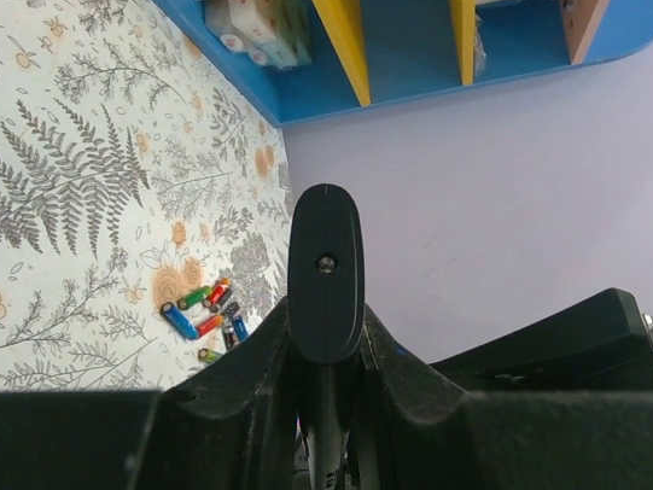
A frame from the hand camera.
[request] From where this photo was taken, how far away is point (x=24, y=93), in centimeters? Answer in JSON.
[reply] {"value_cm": 27}
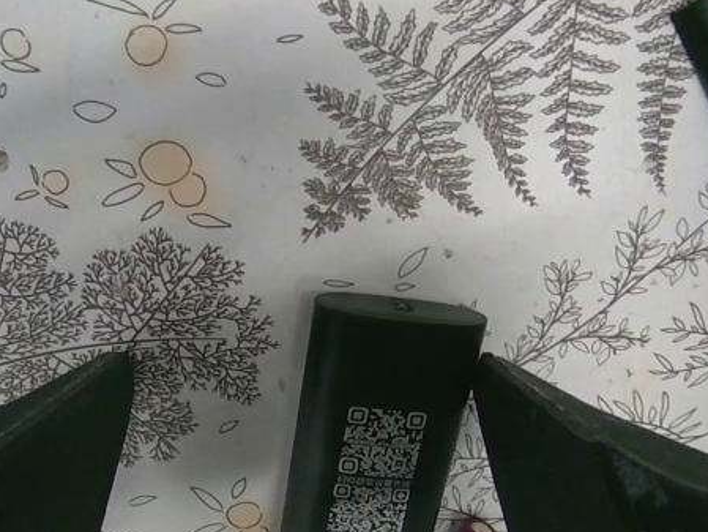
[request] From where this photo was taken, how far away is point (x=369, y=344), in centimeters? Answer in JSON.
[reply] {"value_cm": 13}
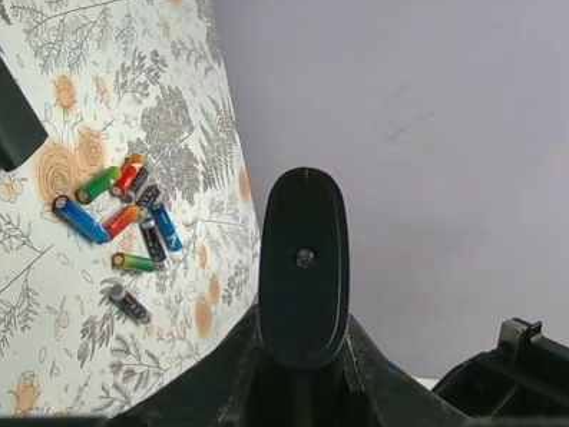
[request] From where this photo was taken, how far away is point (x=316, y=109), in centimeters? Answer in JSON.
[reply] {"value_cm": 71}
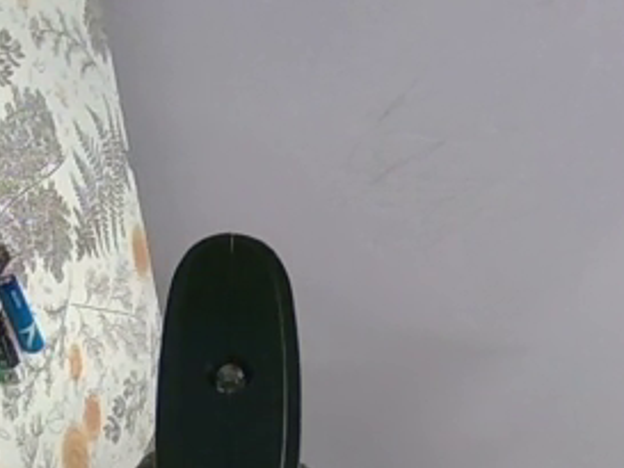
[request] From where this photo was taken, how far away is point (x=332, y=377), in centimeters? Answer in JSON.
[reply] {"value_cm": 78}
